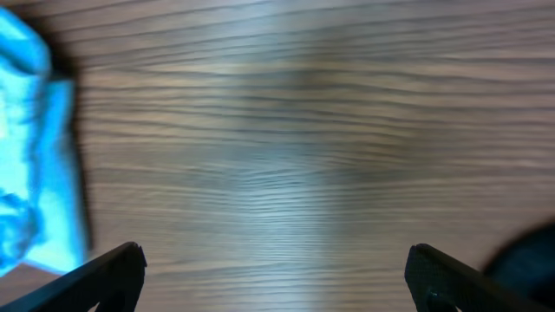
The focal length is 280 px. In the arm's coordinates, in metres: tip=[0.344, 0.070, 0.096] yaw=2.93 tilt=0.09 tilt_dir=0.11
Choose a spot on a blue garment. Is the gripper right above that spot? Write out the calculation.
Blue garment: pixel (43, 238)
Where the gripper would land: (288, 139)
Offset right in the image ~ -0.177 m
Offset up in the image ~ -0.073 m
Image right, in the arm's axes = (cos(yaw), sin(yaw)) = (cos(2.93), sin(2.93)) = (-0.978, 0.210)
Image up, in the arm's axes = (-sin(yaw), cos(yaw)) = (-0.210, -0.978)
Move = offset right * image right + offset up * image up = -0.177 * (-0.978, 0.210) + (-0.073) * (-0.210, -0.978) = (0.188, 0.034) m
Target = tip + move = (0.344, 0.070) + (0.188, 0.034) = (0.532, 0.104) m
Length of the move = sqrt(0.188**2 + 0.034**2) = 0.191 m
Lined up (within 0.02 m)? 0.191 >= 0.02, so no
